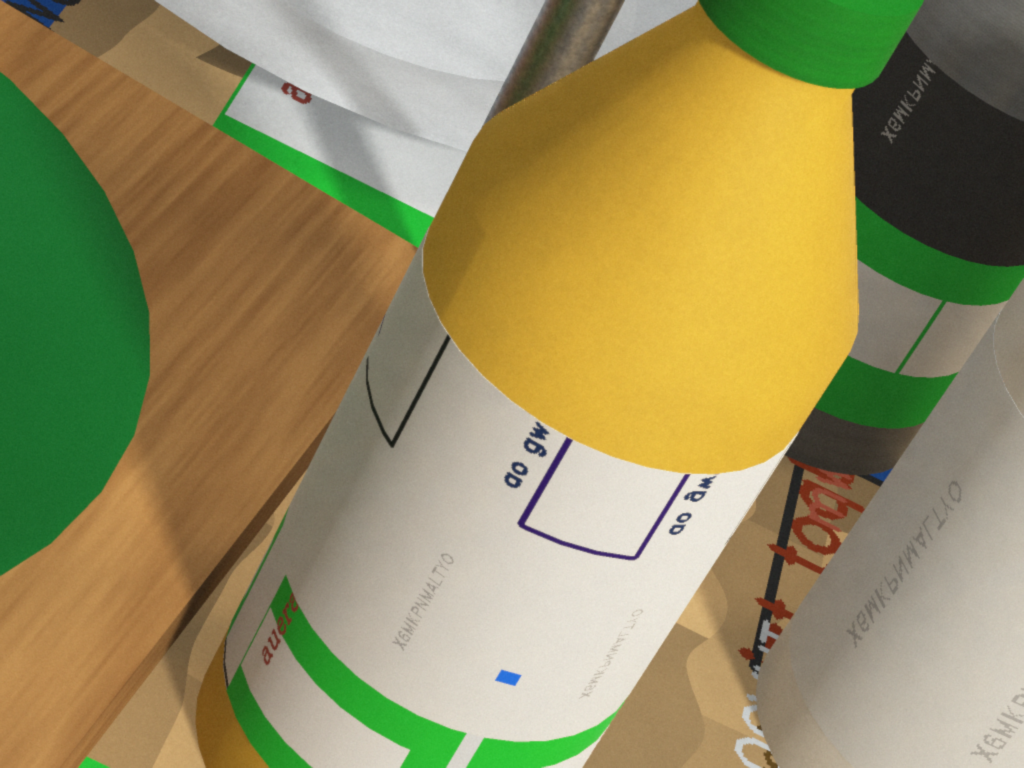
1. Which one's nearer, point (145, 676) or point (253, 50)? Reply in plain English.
Point (145, 676), by the look of it.
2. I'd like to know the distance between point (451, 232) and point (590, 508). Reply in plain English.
Roughly 1.8 in.
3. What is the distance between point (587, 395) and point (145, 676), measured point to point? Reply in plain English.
Approximately 4.8 in.
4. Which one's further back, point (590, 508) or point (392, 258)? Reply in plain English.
Probably point (392, 258).
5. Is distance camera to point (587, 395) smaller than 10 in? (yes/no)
No.
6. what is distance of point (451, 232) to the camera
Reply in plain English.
It's 16.2 in away.
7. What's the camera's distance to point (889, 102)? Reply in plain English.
22.3 in, roughly.
